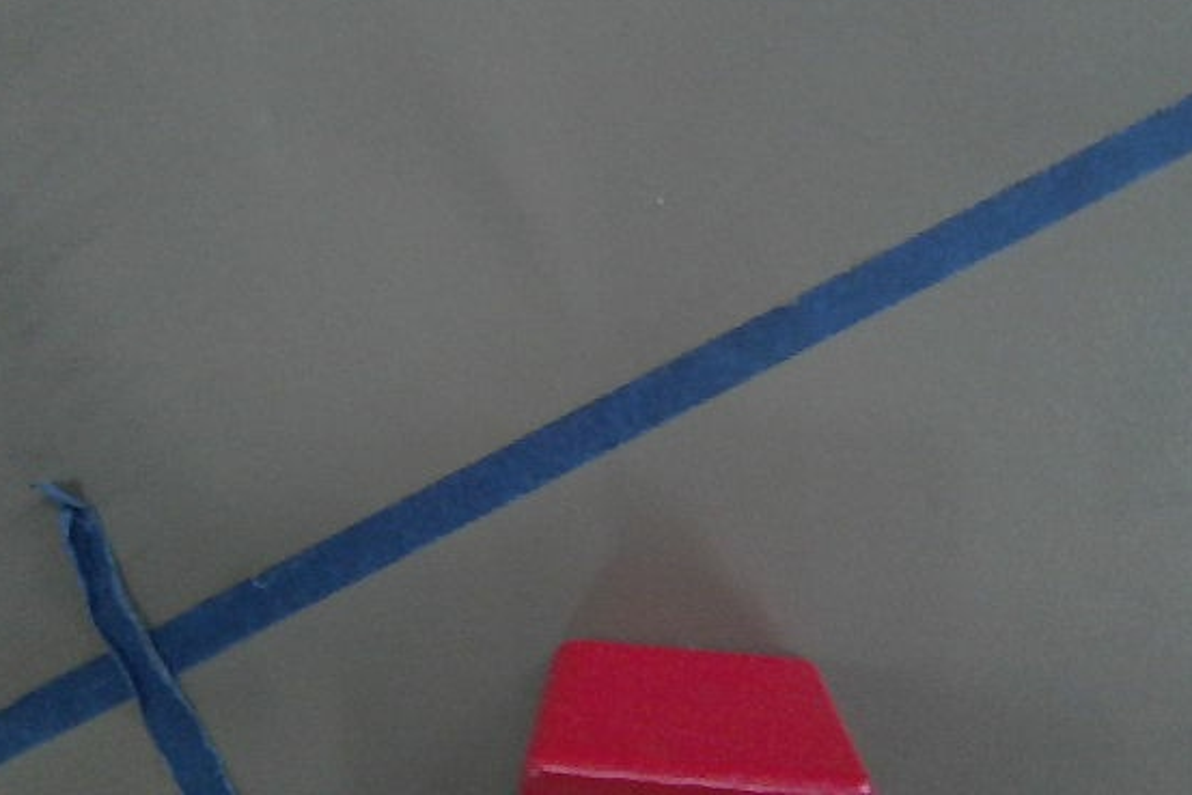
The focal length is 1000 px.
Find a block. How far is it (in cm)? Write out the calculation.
Pixel: (636, 720)
Edges: (539, 718), (839, 718)
Size in the image = 839 - 539 = 300 px
Physical size: about 5.0 cm
Distance = focal length * physical size / size in the image = 1000 * 5.0 / 300 = 16.7 cm
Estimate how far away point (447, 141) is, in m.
0.190
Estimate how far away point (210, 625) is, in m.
0.188
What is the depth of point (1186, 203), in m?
0.194
